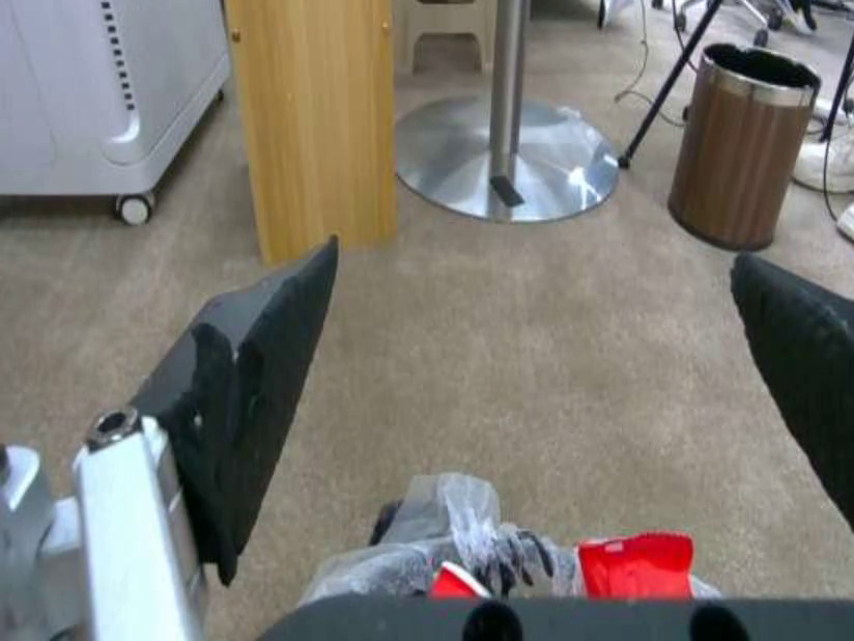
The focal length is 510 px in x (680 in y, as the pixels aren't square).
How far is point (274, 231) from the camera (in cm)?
82.0
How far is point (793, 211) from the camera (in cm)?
108.3
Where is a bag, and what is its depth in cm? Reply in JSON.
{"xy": [457, 537], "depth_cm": 25.3}
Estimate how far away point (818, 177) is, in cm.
113.3
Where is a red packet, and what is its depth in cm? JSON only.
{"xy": [633, 563], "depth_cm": 23.6}
